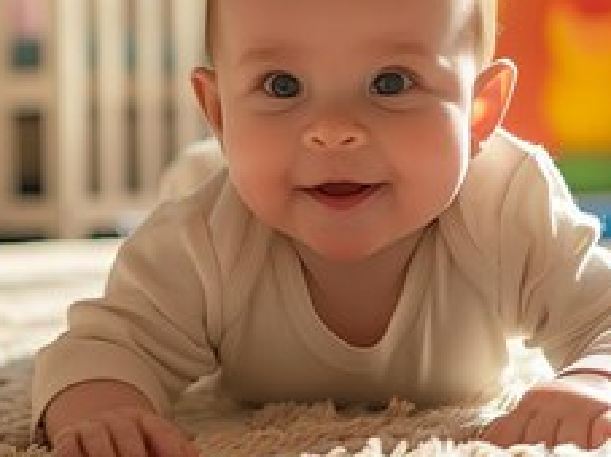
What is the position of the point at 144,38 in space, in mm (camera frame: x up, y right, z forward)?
(313, -266, 2566)

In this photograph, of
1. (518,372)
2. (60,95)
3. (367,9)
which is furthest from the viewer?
(60,95)

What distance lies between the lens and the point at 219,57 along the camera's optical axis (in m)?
0.78

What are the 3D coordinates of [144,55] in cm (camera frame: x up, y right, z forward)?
(29, -27, 256)

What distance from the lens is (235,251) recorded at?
807 millimetres

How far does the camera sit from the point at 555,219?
0.81 metres

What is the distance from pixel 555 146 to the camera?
2.36 m

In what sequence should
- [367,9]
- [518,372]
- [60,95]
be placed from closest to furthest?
[367,9] < [518,372] < [60,95]

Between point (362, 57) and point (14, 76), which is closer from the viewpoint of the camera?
point (362, 57)

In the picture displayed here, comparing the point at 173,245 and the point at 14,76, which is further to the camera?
the point at 14,76

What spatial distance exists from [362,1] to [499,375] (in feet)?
0.82

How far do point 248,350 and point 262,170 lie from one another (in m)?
0.12

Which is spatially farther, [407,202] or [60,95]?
[60,95]

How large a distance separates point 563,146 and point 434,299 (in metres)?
1.60

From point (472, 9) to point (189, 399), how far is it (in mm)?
281

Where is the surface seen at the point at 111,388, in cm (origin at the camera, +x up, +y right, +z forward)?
(-8, -9, 74)

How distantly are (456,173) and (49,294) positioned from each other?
773 millimetres

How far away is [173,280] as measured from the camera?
2.66 ft

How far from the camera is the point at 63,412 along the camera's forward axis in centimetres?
72

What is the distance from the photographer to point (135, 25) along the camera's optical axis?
2.63 metres

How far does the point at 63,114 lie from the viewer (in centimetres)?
236

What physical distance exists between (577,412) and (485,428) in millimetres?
49

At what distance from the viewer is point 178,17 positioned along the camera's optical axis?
2.70 m
